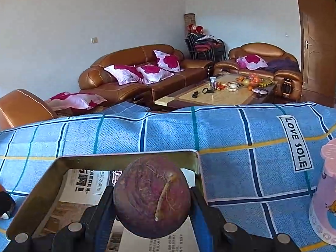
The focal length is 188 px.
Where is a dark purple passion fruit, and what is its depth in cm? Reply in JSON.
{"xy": [151, 197], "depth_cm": 9.0}
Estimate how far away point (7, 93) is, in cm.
169.1
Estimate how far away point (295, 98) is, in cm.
217.5
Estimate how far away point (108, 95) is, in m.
1.90
